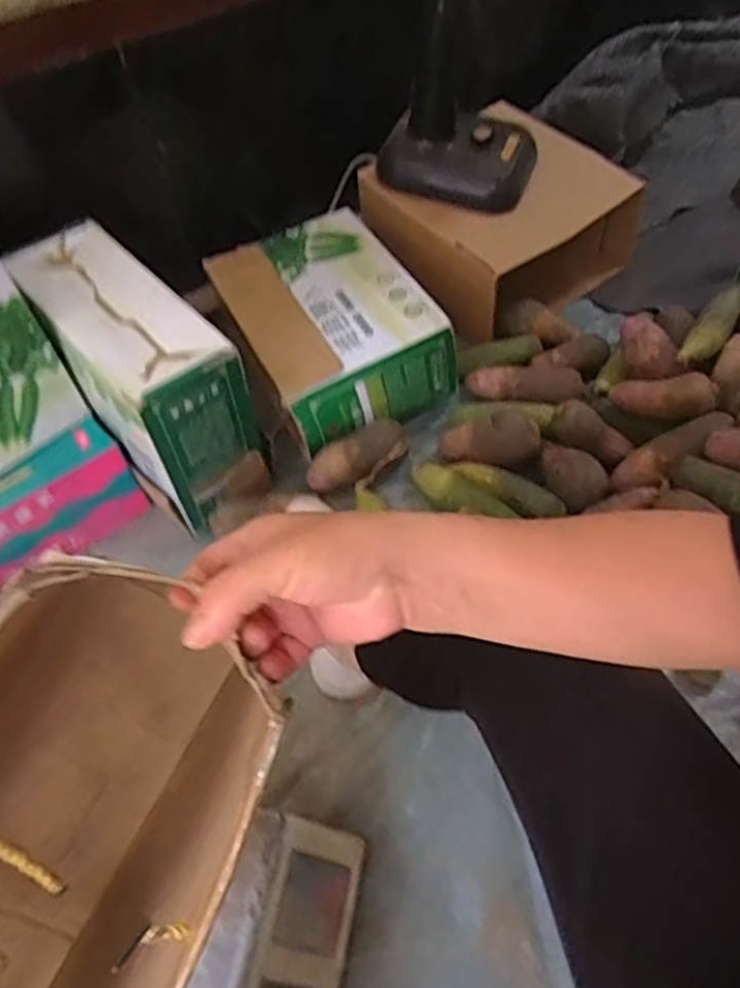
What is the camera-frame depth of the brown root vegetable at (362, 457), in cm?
100.7
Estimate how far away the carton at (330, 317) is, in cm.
107.3
